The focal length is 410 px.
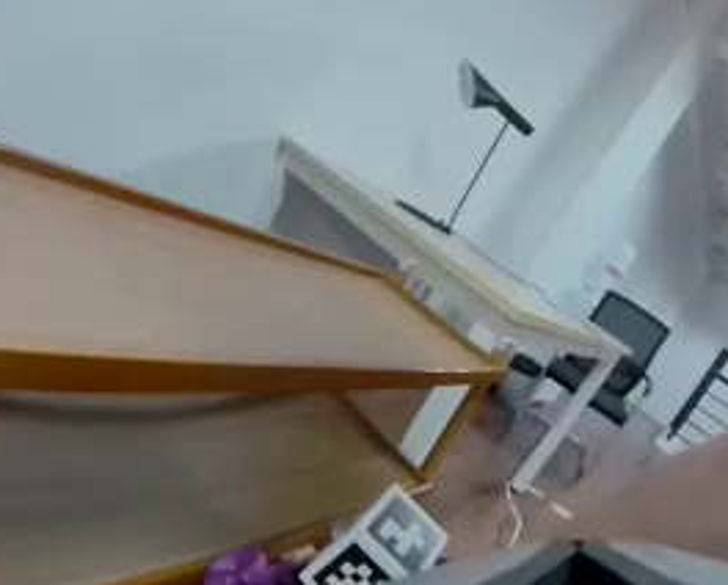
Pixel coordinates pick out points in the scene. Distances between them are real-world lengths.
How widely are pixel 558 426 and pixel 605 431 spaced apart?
171.4cm

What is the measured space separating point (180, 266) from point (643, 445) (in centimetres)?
352.4

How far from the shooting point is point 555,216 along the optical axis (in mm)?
1882

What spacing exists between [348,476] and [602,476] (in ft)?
6.430

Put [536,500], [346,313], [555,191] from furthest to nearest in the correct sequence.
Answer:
[555,191] → [536,500] → [346,313]

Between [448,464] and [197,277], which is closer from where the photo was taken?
[197,277]

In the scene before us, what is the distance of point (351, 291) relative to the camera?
576 mm

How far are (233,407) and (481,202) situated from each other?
5.089 ft

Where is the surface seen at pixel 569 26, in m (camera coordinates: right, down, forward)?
(0.774, -1.193, 1.517)

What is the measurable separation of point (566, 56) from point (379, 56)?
0.942 metres

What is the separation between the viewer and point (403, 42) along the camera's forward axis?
1.293m

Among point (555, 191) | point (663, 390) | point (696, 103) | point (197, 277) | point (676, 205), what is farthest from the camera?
point (663, 390)

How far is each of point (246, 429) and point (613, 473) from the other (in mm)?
2228

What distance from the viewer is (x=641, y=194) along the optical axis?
2645 mm

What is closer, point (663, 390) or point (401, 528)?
point (401, 528)

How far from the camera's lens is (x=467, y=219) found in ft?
6.196

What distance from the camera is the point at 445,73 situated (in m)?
1.424

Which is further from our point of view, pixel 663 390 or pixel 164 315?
pixel 663 390

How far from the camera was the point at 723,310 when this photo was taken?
3500mm

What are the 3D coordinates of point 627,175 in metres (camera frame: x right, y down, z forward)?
(1.391, -0.705, 1.962)

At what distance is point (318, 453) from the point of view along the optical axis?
0.596 meters

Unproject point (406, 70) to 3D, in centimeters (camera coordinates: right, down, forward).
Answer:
(10.0, -74.0, 135.9)

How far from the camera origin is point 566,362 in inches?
79.14
